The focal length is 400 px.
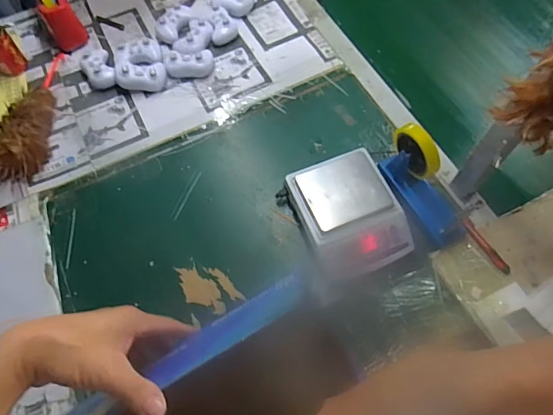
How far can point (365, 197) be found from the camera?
0.734 metres

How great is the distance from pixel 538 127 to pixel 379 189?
0.941ft

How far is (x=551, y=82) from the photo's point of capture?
46.5cm

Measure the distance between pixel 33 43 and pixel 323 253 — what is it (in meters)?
0.948

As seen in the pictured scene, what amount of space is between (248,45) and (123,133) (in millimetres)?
386

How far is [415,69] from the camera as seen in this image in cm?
102.7

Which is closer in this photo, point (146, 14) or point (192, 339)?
point (192, 339)

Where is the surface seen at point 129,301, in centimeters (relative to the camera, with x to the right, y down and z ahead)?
(-27.1, 17.2, 73.1)

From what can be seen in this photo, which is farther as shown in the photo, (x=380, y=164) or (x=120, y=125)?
(x=120, y=125)

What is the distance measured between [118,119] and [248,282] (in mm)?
497

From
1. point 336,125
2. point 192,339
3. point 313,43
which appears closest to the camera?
point 192,339

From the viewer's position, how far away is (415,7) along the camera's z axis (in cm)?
113.0

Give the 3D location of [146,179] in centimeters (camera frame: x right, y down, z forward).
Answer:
(-27.4, -6.0, 84.2)

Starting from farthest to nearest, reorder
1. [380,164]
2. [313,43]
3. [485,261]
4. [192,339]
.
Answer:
1. [313,43]
2. [380,164]
3. [485,261]
4. [192,339]

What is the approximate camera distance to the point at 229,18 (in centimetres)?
101.1

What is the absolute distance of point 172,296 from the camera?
727mm

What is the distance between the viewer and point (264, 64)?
0.987m

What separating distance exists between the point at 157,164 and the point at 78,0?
25.40 inches

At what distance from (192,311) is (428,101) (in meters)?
0.726

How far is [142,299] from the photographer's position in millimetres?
731

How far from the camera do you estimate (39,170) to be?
856 mm

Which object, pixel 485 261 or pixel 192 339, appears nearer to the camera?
pixel 192 339

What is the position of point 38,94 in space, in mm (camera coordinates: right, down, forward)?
(-539, -256, 903)
